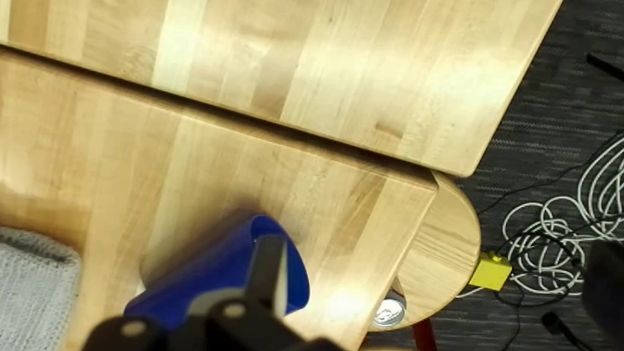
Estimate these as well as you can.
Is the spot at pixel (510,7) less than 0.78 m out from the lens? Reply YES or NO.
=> YES.
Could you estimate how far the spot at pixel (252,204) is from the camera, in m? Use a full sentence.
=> The spot at pixel (252,204) sits 0.487 m from the camera.
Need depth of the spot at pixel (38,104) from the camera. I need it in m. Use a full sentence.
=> Along the camera's viewing axis, the spot at pixel (38,104) is 0.440 m out.
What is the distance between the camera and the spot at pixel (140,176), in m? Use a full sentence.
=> The depth of the spot at pixel (140,176) is 0.472 m.
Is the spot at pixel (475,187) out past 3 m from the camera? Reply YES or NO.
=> NO.
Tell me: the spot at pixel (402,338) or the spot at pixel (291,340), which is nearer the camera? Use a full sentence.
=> Weighing the spot at pixel (402,338) against the spot at pixel (291,340) for camera distance, the nearer is the spot at pixel (291,340).
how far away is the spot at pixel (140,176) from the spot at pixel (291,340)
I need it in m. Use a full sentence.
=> The distance of the spot at pixel (291,340) from the spot at pixel (140,176) is about 0.397 m.
